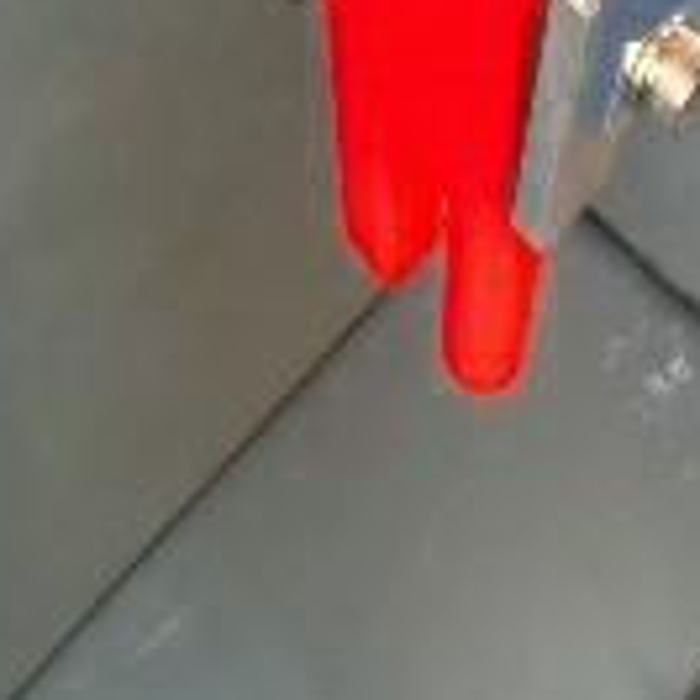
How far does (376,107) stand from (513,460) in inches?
10.96

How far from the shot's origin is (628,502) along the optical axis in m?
0.40

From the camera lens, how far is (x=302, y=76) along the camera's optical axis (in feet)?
1.33

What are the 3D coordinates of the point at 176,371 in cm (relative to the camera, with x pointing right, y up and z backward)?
(-8.0, -0.7, -38.8)

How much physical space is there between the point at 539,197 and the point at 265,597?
28.9cm

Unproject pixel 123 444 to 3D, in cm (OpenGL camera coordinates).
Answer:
(-10.1, -3.1, -37.8)

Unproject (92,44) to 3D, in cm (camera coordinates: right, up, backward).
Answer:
(-11.2, 10.0, -35.3)

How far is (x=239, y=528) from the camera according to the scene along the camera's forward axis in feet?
1.31

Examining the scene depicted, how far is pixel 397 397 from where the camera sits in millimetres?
427

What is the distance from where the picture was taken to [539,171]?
12.3 centimetres

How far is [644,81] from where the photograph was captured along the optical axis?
4.03 inches

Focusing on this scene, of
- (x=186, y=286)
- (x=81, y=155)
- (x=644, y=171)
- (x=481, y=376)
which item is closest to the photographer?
(x=481, y=376)

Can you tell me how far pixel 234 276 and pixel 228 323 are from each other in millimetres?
17

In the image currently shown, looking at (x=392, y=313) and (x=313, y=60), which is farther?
(x=392, y=313)

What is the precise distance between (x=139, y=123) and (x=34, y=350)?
0.09 m

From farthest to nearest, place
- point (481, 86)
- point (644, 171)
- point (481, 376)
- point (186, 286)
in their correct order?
1. point (644, 171)
2. point (186, 286)
3. point (481, 376)
4. point (481, 86)

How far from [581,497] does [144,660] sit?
210 mm

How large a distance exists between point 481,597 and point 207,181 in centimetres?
19.2

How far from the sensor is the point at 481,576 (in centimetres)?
39.1

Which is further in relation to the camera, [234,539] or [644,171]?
[644,171]

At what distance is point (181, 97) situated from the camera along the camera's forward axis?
1.232ft

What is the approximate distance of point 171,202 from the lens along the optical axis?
0.38 m
